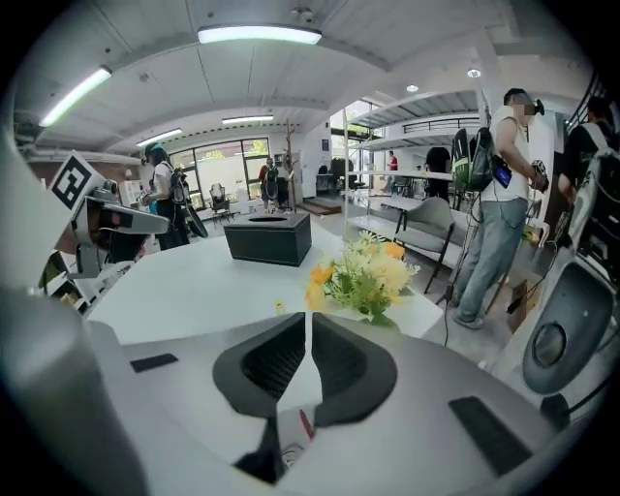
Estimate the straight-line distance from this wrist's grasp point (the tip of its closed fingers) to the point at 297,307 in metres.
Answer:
0.129

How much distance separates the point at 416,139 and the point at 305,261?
1945mm

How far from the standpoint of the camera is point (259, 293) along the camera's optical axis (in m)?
0.260

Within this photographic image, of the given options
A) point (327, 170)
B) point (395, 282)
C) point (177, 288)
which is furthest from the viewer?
point (327, 170)

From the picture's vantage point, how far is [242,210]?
4.602 meters

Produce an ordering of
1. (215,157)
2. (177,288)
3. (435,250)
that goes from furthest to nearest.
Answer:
(215,157) → (435,250) → (177,288)

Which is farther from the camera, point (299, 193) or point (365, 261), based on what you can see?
point (299, 193)

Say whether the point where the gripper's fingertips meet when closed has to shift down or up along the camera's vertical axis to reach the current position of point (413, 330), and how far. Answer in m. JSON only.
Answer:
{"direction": "down", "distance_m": 0.069}

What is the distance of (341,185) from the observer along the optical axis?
5651 mm

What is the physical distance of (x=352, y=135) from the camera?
5.428 meters

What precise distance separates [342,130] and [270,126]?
9.576 ft

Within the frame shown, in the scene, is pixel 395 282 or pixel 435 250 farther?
pixel 435 250

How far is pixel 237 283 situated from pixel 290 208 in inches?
174.90

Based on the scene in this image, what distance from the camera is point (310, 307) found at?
0.198 meters

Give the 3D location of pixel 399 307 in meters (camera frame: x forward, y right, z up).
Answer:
(0.204, 0.140, -0.100)

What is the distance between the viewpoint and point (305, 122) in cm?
401.2

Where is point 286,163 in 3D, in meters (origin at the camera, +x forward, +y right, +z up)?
(1.706, -0.330, 1.043)

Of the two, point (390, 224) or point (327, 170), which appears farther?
point (327, 170)

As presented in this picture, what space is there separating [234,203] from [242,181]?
0.808 meters

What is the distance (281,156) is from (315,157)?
1.314 metres

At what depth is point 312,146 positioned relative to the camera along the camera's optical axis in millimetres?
4744

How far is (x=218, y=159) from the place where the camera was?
4.067 m

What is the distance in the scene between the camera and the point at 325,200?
4701 millimetres

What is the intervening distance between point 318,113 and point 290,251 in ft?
15.695

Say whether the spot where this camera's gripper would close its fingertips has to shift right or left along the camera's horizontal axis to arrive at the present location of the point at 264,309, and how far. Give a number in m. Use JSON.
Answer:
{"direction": "left", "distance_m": 0.071}

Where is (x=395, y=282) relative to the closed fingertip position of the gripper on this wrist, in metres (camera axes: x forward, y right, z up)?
(0.069, 0.118, 0.003)

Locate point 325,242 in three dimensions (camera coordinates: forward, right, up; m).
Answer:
(0.433, 0.041, 0.007)
